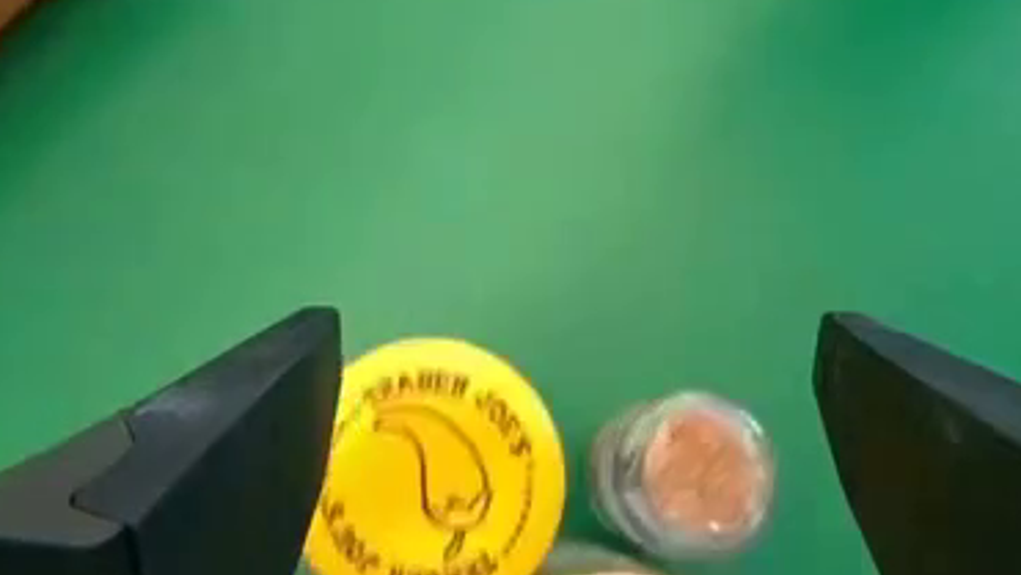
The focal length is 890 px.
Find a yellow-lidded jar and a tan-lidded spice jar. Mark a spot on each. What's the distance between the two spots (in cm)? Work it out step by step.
Yellow-lidded jar: at (438, 518), depth ~ 15.8 cm
Tan-lidded spice jar: at (681, 469), depth ~ 21.2 cm
Gap across the image ~ 5.6 cm
Depth gap = 21.2 - 15.8 = 5.4 cm
Straight-line distance = sqrt(gap across the image**2 + depth gap**2) = sqrt(5.6**2 + 5.4**2) = 7.8 cm
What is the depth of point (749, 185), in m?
0.284
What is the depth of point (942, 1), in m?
0.305
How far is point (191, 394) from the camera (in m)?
0.080
